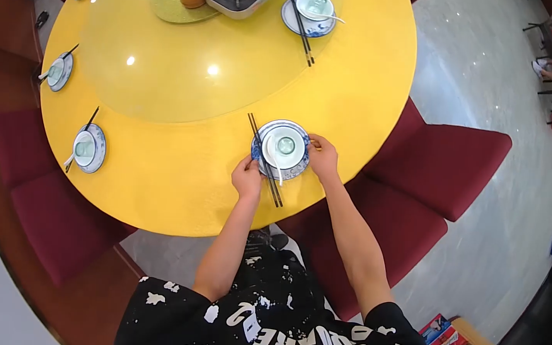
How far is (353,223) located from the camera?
460 mm

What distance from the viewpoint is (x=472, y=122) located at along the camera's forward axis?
1459 millimetres

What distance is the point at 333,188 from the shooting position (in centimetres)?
52.9

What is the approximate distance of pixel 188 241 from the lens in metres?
1.430

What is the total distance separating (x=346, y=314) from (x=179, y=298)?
0.477m

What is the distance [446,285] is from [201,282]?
2.281 m

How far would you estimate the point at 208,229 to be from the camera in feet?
2.161

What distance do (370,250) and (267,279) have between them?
0.224 meters

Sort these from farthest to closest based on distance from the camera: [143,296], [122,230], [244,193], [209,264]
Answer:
[122,230] > [244,193] > [209,264] > [143,296]

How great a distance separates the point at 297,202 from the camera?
0.678 metres

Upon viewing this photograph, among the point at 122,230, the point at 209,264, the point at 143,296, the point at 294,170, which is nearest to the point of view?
the point at 143,296

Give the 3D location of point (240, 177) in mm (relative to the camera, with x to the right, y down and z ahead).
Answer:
(-85, 12, 572)

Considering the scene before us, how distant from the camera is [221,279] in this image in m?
0.430

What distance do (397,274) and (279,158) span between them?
0.447 m

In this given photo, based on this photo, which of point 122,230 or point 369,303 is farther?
point 122,230

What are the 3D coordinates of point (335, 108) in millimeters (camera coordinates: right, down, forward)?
(168, -185, 653)

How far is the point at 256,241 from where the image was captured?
0.682 m

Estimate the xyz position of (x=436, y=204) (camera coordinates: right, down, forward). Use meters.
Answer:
(0.486, 0.095, 0.601)

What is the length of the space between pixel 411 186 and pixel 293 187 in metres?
0.418

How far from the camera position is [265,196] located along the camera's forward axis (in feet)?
2.211

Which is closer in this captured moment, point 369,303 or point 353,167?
point 369,303

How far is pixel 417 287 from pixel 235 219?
6.063 feet
